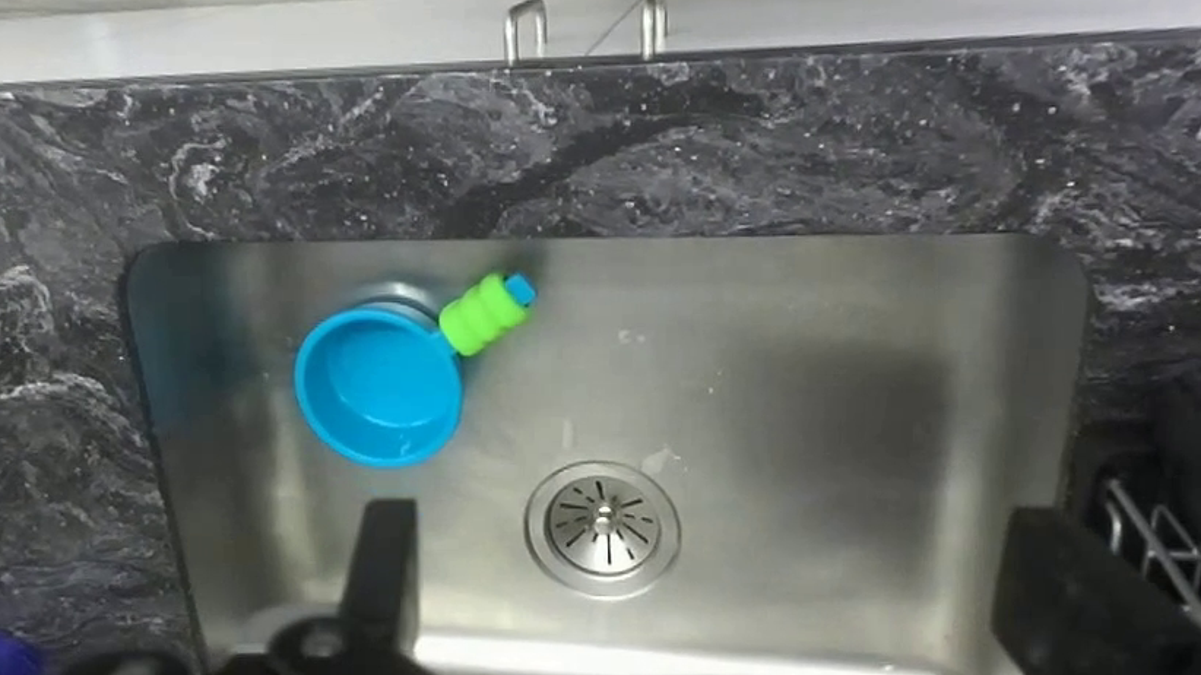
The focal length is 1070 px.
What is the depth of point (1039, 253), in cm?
60.0
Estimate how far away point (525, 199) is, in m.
0.552
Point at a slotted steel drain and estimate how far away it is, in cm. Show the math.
Position in the image: (598, 522)
Opposite edges: (549, 476), (652, 579)
Size in the image = sqrt((652 - 549)**2 + (579 - 476)**2) = 146 px
True size ~ 11.3 cm
Depth = focal length * true size / size in the image = 1070 * 11.3 / 146 = 82.8 cm
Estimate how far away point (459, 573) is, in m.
0.842
